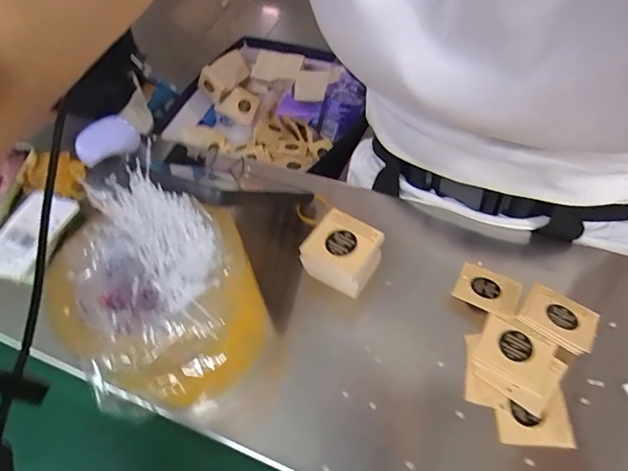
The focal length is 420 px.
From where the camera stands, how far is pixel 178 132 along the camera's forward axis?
72.4cm

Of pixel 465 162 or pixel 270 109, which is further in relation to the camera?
pixel 270 109

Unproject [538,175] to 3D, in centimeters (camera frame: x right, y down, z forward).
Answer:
(15.8, -4.2, 29.7)

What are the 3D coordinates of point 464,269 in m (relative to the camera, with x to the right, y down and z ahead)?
(0.119, 0.027, 0.334)

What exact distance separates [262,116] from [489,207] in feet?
1.622

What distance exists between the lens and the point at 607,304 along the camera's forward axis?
476 mm

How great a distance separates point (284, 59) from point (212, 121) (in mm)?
182

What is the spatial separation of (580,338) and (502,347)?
0.056 metres

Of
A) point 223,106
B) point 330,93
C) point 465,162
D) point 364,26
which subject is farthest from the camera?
point 223,106

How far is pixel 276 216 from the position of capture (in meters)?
0.400

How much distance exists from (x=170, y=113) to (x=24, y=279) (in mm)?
418

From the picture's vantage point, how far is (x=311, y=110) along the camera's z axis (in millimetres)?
696

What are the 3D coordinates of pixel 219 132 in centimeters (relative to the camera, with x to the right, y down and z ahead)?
(-16.5, -17.9, 73.4)

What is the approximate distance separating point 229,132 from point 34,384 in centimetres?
56.1

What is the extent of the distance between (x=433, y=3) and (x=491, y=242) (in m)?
0.259

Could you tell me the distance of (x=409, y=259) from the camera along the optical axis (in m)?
0.410

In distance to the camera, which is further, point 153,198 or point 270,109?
point 270,109

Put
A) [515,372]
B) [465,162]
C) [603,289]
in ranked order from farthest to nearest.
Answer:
[603,289], [465,162], [515,372]

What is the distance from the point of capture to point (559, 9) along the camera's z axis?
6.15 inches

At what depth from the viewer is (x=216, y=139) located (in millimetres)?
705

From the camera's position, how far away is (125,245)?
0.690 feet

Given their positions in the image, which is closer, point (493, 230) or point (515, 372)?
point (515, 372)

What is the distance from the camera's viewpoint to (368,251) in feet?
0.982
